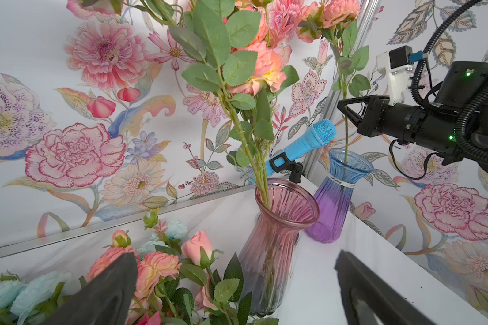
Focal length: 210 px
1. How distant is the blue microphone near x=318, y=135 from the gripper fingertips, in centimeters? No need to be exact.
About 37 centimeters
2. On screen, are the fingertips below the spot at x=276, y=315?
No
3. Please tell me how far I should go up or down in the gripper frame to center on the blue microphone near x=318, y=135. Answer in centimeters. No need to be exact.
Down by 8 centimeters
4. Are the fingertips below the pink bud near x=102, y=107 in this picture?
Yes
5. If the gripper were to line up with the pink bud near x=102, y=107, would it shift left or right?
Left
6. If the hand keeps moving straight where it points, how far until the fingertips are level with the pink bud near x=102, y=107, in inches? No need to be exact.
About 12 inches
